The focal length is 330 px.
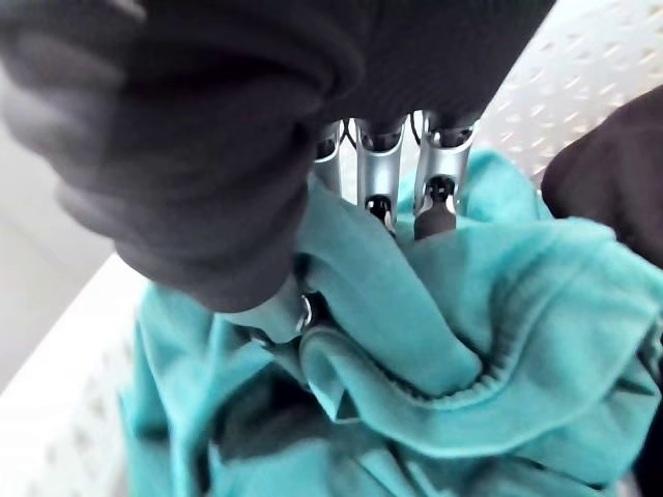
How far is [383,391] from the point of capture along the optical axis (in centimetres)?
10.4

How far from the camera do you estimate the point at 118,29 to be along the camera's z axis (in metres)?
0.04

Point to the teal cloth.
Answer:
[414, 353]

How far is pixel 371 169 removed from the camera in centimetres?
12.2

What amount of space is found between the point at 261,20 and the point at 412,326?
0.09 m

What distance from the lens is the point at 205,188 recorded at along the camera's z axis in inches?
2.45

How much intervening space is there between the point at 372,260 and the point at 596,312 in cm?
7.2

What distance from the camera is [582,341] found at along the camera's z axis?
3.94 inches

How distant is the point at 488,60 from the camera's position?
0.07m

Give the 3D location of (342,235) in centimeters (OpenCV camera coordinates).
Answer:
(0.8, -0.9, 9.8)

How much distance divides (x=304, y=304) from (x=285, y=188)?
5.1 cm

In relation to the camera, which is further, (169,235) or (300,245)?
(300,245)

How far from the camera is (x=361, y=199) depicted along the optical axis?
0.432ft

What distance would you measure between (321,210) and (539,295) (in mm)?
75

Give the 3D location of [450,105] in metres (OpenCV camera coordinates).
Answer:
(0.033, -0.039, 0.081)

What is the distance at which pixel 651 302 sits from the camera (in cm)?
10.0

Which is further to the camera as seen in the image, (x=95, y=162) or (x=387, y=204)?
(x=387, y=204)
